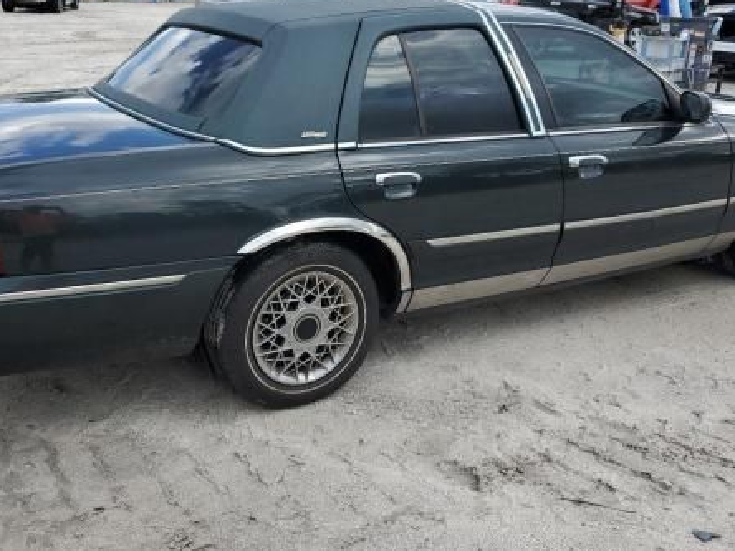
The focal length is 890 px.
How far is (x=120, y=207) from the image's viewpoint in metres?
3.04

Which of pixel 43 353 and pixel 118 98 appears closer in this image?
pixel 43 353

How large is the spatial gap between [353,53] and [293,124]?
439 mm

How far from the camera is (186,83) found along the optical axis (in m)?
3.76

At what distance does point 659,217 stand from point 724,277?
1193 mm

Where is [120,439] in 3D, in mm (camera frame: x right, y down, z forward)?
(-953, 630, 3420)

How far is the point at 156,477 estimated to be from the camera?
3195 mm

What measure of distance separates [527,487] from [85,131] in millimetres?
2139

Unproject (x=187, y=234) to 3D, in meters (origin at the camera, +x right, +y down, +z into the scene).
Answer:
(-0.65, -0.15, 3.18)

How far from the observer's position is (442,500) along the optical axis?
316cm

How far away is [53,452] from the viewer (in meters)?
3.31

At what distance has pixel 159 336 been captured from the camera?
328 centimetres

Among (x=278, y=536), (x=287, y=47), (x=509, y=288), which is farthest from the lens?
(x=509, y=288)

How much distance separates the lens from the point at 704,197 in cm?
472

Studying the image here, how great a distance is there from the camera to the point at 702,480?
3353mm

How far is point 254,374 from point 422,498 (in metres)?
0.84

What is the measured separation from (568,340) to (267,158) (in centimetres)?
195

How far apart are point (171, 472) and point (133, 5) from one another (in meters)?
30.4

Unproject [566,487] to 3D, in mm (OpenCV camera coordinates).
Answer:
(719, 764, 3268)

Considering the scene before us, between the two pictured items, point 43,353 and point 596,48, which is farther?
point 596,48

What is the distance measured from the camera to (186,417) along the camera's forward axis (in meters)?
3.59

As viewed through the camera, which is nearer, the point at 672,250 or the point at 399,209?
the point at 399,209

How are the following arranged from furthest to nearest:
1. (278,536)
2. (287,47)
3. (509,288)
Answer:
1. (509,288)
2. (287,47)
3. (278,536)
